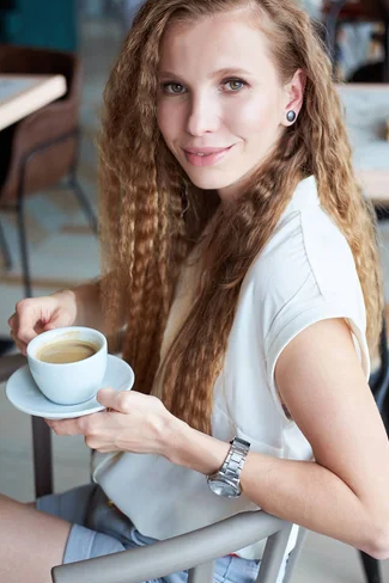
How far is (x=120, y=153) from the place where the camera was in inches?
48.4

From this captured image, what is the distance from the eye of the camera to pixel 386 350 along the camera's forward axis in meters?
1.64

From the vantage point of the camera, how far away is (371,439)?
0.86 metres

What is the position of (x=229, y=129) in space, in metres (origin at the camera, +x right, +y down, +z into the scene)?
(0.04, -0.20, 1.02)

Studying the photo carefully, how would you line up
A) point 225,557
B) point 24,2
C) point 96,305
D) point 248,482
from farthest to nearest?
point 24,2
point 96,305
point 225,557
point 248,482

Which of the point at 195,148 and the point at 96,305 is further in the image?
the point at 96,305

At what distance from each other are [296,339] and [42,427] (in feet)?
1.72

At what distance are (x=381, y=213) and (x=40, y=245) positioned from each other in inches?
66.2

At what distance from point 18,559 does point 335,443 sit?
44 centimetres

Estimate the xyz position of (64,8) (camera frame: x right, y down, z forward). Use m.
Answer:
(-0.88, -1.91, 5.68)

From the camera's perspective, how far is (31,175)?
2.63 meters

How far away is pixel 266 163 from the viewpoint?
1.08m

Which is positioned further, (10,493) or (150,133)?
(10,493)

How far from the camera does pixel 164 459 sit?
3.59ft

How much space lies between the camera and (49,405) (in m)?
0.97

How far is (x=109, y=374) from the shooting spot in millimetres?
1034

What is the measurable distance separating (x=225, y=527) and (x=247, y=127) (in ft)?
1.56

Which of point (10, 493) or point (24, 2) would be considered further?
point (24, 2)

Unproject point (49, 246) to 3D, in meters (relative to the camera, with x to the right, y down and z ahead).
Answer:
(-0.58, -0.18, 3.38)

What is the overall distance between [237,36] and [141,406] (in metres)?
0.45

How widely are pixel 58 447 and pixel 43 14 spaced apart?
3.89 m

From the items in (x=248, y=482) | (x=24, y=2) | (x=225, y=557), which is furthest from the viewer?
(x=24, y=2)

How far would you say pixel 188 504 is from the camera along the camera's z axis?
41.8 inches
